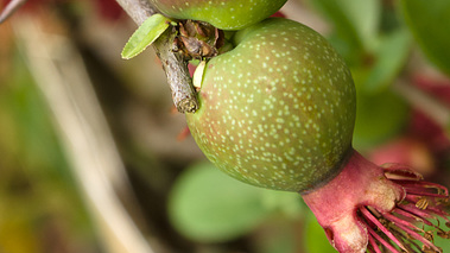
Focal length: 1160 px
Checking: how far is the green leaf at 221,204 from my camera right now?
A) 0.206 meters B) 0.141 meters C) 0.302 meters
A)
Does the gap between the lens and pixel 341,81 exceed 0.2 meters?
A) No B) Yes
A)
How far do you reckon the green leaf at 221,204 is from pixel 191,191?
0.007 meters
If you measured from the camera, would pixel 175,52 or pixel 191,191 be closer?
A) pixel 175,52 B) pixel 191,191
A)
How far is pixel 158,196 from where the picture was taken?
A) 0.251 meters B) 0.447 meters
A)
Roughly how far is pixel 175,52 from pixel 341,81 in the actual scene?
0.016 meters
